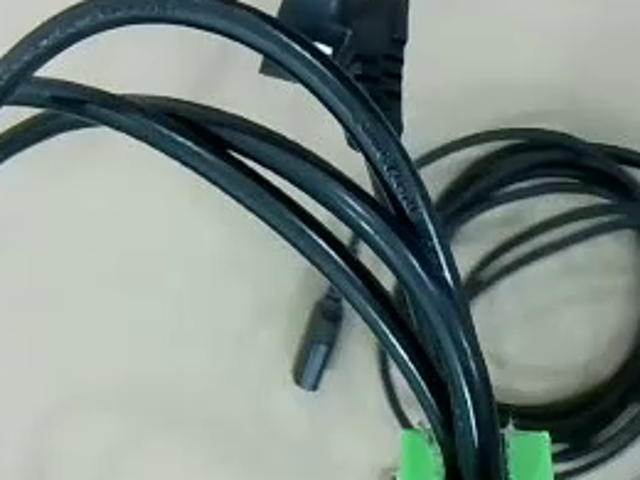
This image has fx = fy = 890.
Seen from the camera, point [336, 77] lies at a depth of 5 in.
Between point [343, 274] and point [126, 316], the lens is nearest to point [343, 274].
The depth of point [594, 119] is 12 in.
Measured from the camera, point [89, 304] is 14 in away.
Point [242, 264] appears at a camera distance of 14 in.
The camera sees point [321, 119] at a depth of 13 in.
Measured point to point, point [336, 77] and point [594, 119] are 8 in apart.
